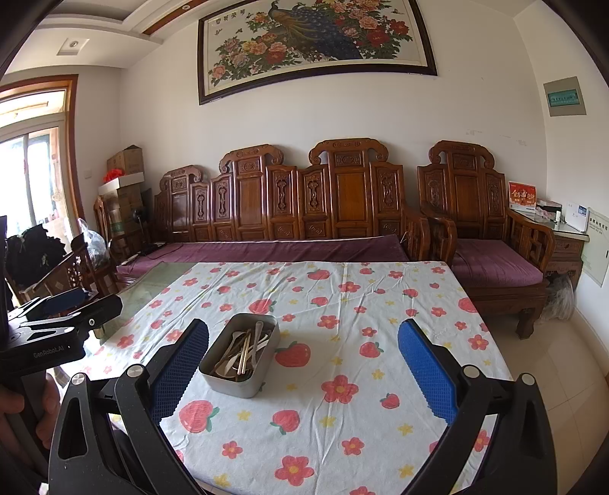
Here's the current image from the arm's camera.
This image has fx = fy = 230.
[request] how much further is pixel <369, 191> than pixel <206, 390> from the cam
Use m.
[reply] 1.02 m
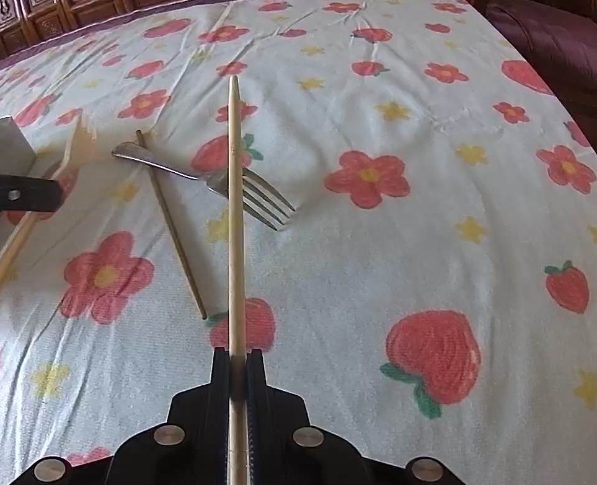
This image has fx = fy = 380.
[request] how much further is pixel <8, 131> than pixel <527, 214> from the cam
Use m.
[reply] 0.05 m
